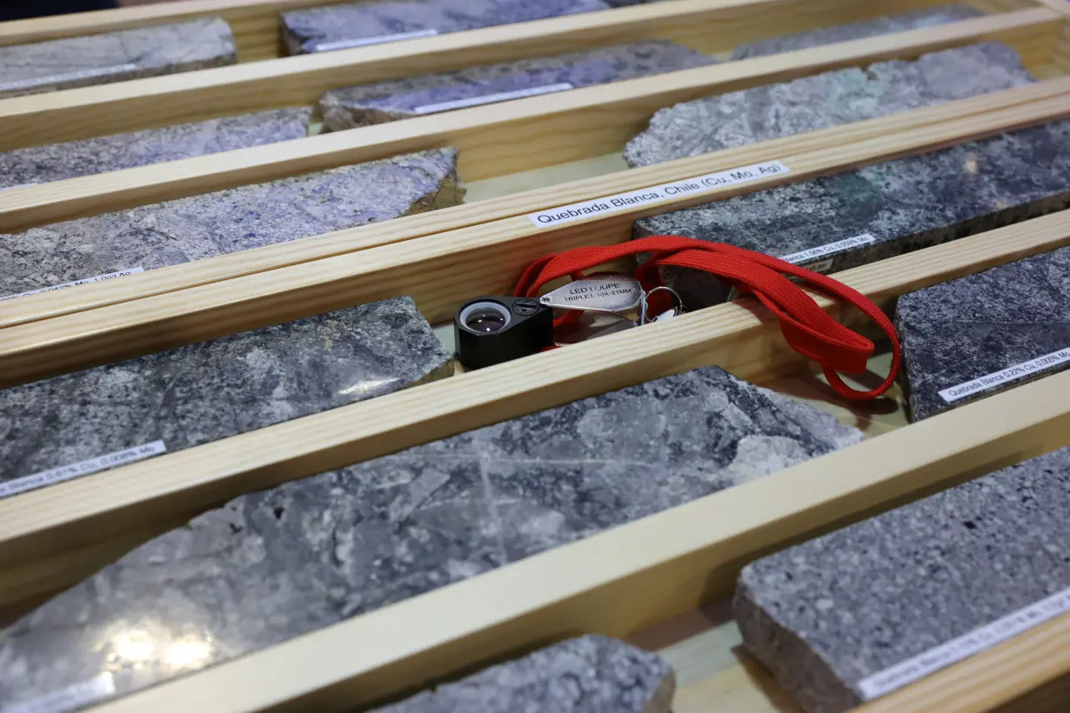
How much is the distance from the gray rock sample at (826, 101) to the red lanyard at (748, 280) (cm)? Approximately 14.0 cm.
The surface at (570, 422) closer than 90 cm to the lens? yes
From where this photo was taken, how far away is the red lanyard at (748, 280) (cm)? 43.0 cm, roughly.
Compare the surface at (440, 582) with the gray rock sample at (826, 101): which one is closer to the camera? The surface at (440, 582) sits closer.
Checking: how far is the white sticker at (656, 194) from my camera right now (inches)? It's about 18.6 in away.
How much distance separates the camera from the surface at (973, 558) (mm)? Approximately 369 mm.
